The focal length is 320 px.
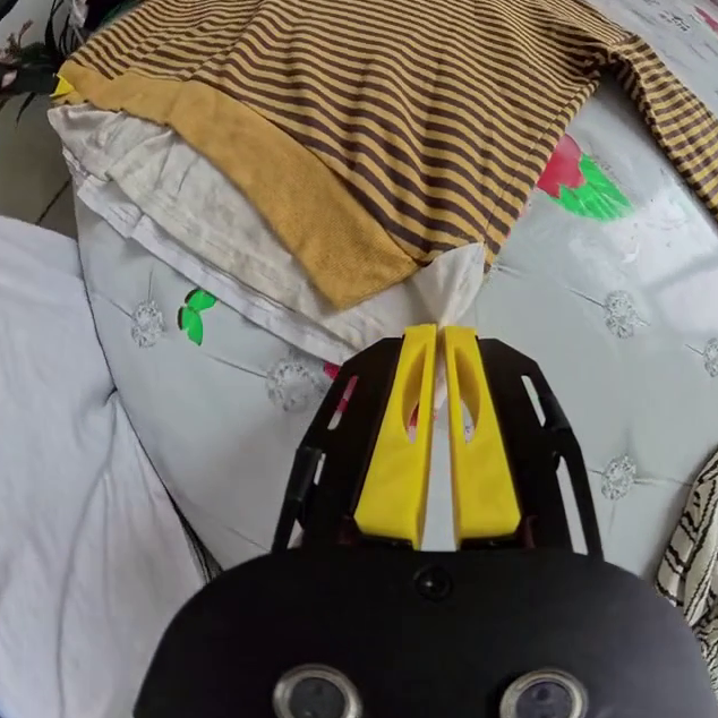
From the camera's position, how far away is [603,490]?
0.24m

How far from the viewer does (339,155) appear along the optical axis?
0.818 ft

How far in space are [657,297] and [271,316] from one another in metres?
0.39

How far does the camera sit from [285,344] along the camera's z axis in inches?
10.65

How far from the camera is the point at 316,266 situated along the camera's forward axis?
25.5 cm

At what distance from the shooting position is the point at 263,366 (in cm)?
27.3

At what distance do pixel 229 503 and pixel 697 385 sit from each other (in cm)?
51.0

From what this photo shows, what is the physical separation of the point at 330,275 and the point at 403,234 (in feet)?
0.22

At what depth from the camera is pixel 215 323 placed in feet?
0.92

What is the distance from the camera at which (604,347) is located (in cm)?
23.9

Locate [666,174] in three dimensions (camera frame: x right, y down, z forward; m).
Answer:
(0.373, -0.232, 0.230)

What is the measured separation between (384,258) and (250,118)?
20.3 cm

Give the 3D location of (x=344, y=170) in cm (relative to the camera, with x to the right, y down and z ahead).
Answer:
(-1.8, -15.9, 24.6)

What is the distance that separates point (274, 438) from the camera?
271mm

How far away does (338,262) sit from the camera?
0.25 m

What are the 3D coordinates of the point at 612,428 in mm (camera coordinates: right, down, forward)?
(237, 72, 238)

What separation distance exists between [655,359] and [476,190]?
0.824 feet

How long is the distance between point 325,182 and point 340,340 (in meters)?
0.13
